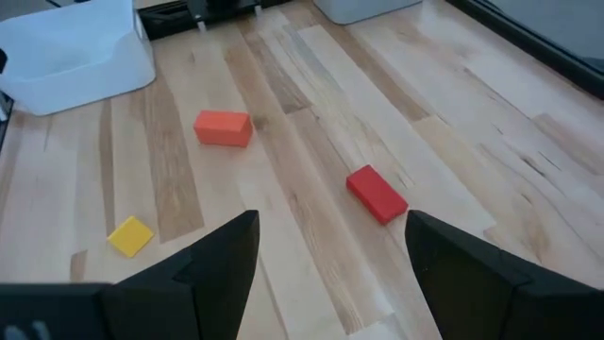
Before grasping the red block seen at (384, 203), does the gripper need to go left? No
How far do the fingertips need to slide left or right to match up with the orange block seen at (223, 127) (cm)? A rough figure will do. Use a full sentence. I need to move sideways to line up with the orange block seen at (223, 127), and the move is 11 cm left.
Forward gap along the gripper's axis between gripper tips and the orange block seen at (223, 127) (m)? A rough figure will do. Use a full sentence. The remaining forward travel before the fingers are even with the orange block seen at (223, 127) is 0.26 m.
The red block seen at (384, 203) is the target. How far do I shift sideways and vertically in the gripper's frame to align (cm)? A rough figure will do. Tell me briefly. Shift 7 cm right and 8 cm down.
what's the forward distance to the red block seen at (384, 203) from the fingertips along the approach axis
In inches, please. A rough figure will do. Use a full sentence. Along the tool axis, the red block seen at (384, 203) sits beyond the tool tip by 7 in.
